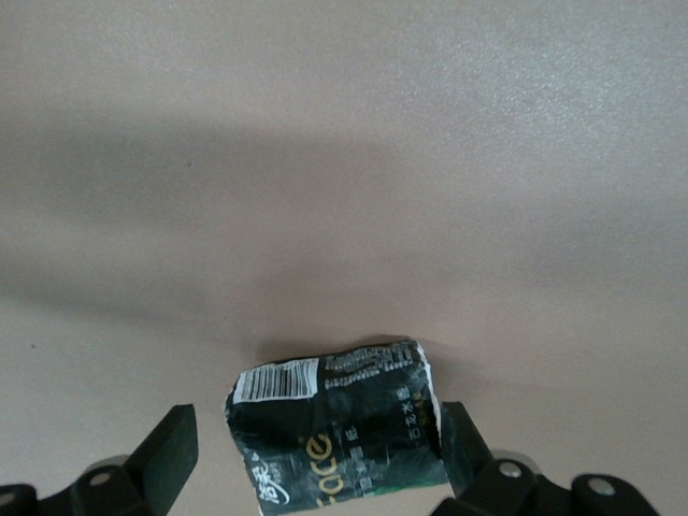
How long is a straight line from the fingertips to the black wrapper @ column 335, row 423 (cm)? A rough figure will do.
~3 cm
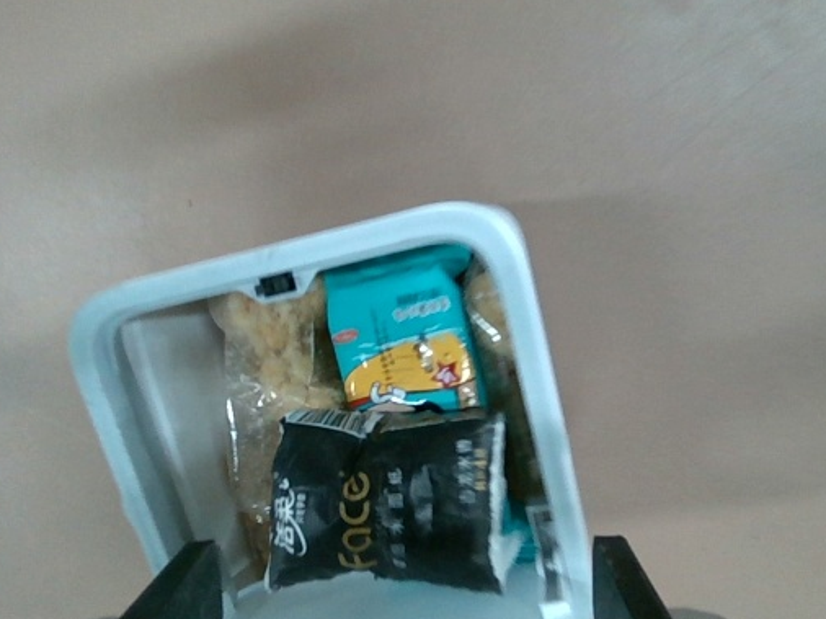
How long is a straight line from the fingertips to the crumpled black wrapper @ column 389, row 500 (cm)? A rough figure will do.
~3 cm
